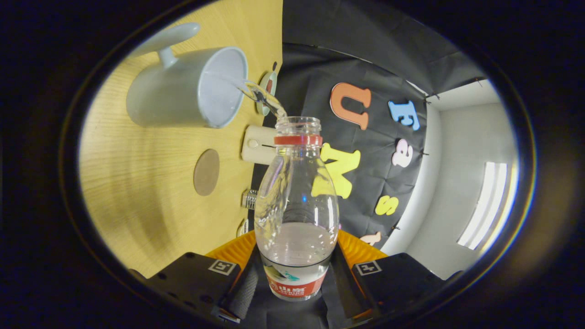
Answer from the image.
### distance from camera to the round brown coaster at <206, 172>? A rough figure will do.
approximately 26 cm

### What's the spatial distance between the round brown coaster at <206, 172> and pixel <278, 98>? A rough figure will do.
approximately 67 cm

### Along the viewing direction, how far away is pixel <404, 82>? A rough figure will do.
approximately 85 cm

